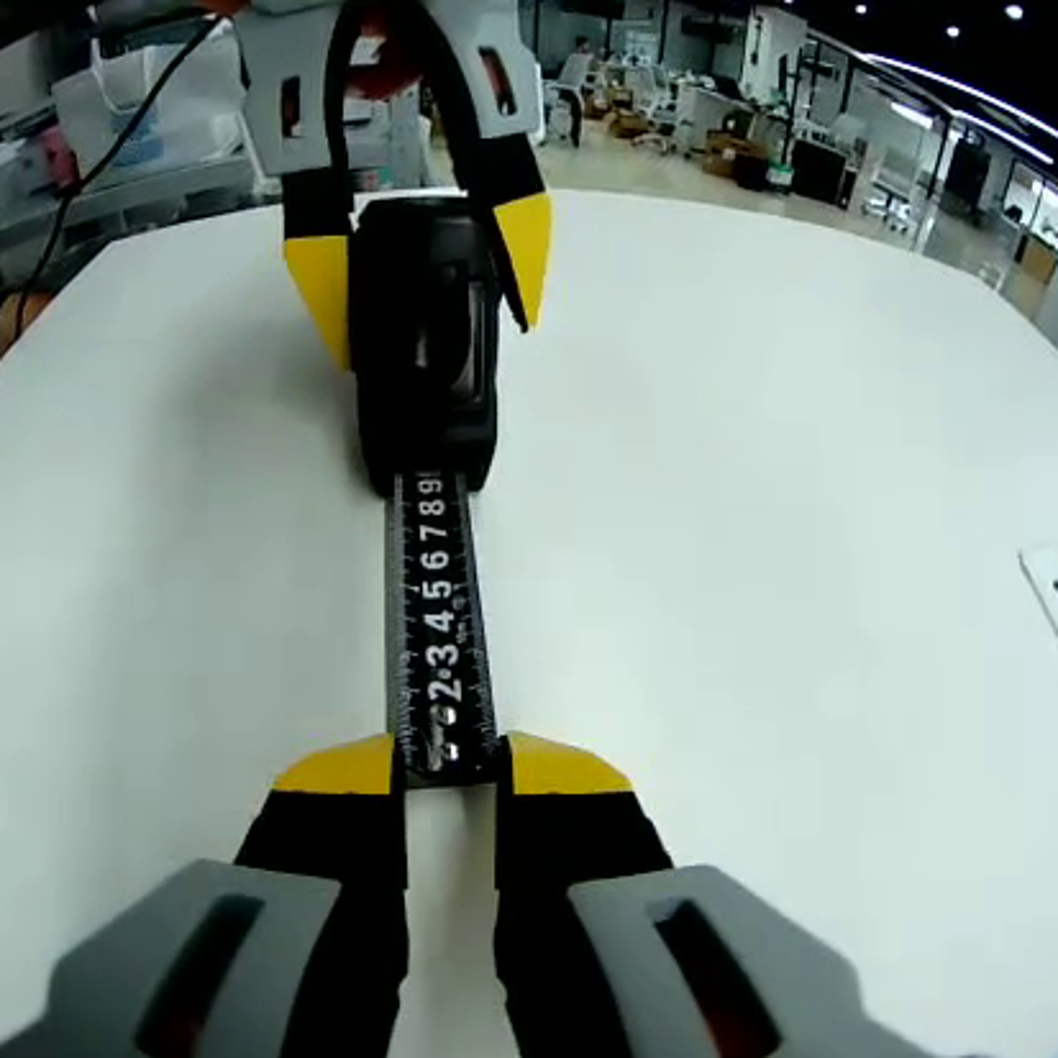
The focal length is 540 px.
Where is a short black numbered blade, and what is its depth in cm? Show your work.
Position in the image: (436, 626)
Endpoints: (389, 630), (481, 627)
Apparent span = sqrt((481 - 389)**2 + (630 - 627)**2) = 92 px
Real span ~ 2.3 cm
Distance = focal length * real span / apparent span = 540 * 2.3 / 92 = 13.5 cm
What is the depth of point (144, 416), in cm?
21.6
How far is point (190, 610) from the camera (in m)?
0.151
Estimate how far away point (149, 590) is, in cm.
15.5
